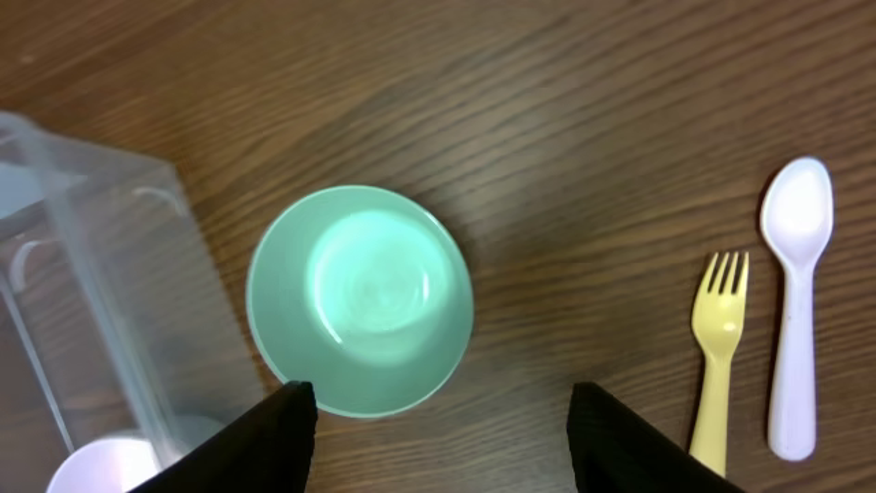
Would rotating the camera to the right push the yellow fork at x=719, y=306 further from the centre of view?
no
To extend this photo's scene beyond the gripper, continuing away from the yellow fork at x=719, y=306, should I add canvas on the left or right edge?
left
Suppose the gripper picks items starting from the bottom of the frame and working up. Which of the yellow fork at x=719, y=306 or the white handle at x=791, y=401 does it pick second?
the yellow fork
